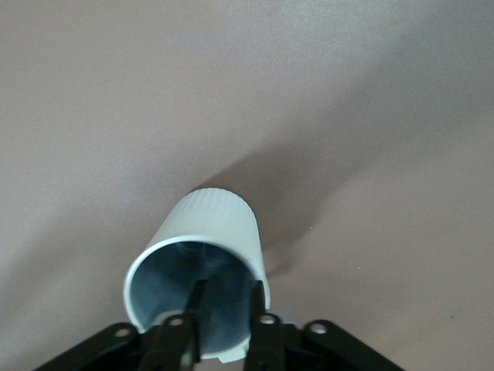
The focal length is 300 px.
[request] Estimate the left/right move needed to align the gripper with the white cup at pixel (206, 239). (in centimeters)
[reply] 1.1 cm to the left.
